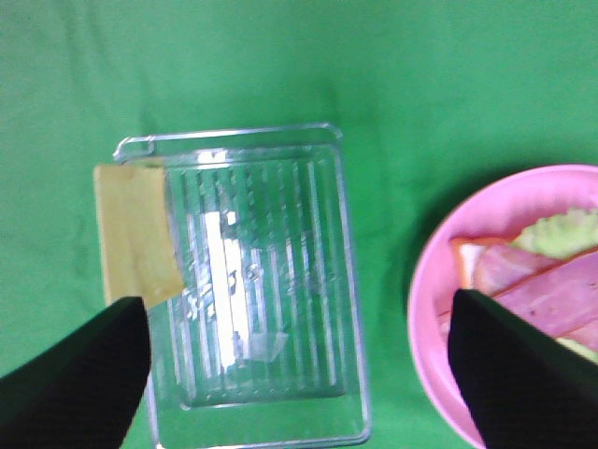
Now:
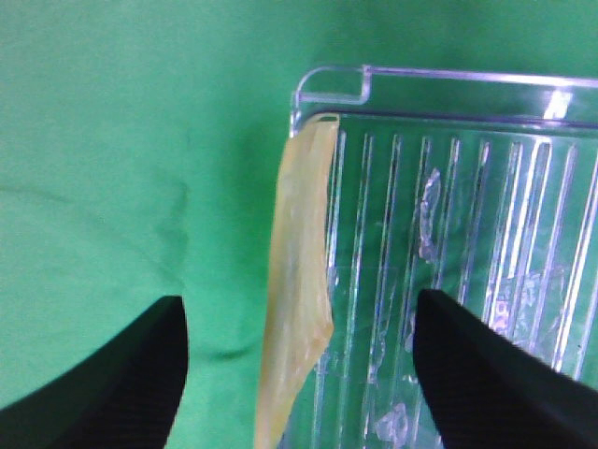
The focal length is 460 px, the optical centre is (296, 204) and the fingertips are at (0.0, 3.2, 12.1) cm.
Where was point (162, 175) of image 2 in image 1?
[67, 213]
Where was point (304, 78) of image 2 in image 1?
[119, 145]
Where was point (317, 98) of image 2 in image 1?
[126, 154]
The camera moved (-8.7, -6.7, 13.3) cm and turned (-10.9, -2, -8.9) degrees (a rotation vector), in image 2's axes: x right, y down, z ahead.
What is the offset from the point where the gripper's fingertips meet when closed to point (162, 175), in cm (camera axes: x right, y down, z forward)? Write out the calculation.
Match in image 1: (67, 213)
Lens distortion: small
Corrected for the turn = (67, 213) rotated by (10.9, 2, 8.9) degrees = (90, 91)
Shift in y = 91 − 175 = -84 px
Pixels from centre = 91 − 204 = -113 px
Depth = (focal length × move down − pixels from centre × move ahead) ÷ shift = (460 × (-6.7) − (-113) × 13.3) ÷ (-84) = (-3082 − (-1502.9)) ÷ (-84) = -1579.1 ÷ (-84) = 18.8 cm
Right of the camera = (x − centre x) × depth ÷ focal length = (162 − 296) × 18.8 ÷ 460 = -5.5 cm
Down from the camera = (y − centre y) × depth ÷ focal length = (175 − 204) × 18.8 ÷ 460 = -1.2 cm
Offset = (right, down, depth) − fingertips = (-5.5, -1.2, 18.8) − (0.0, 3.2, 12.1) = (-5.5, -4.4, 6.7) cm
Is that point where the fingertips would close? no
